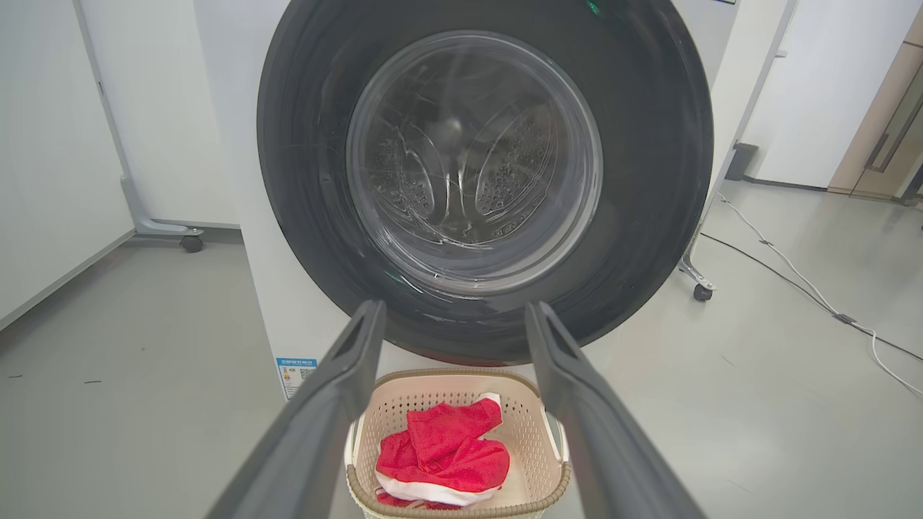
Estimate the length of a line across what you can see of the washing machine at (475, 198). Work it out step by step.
Real size ≈ 52.9 cm
Endpoints: (235, 198), (705, 198)
Apparent size = 705 - 235 = 470 px
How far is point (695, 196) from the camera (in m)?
0.329
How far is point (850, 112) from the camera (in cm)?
260.4
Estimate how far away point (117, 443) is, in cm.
56.4
